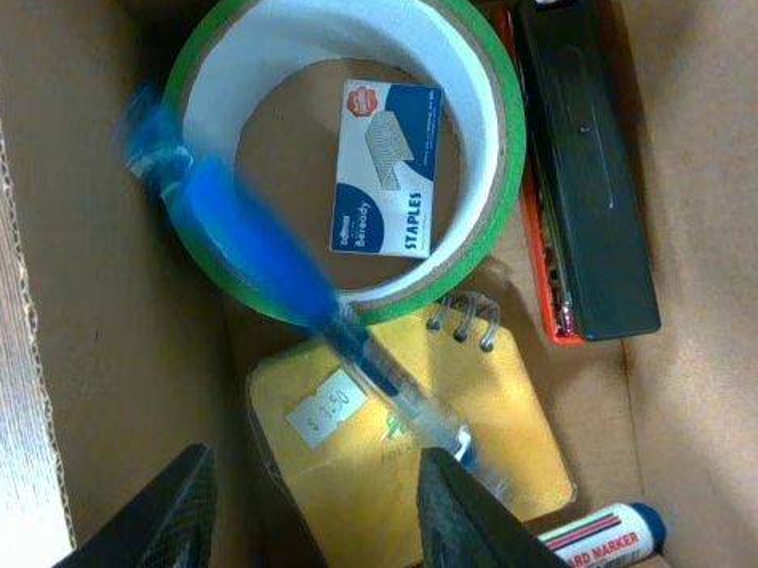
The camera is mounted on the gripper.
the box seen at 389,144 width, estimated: 2.9 cm
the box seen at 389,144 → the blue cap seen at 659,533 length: 14.7 cm
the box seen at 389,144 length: 5.1 cm
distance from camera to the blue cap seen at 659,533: 16.0 cm
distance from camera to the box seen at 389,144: 15.8 cm
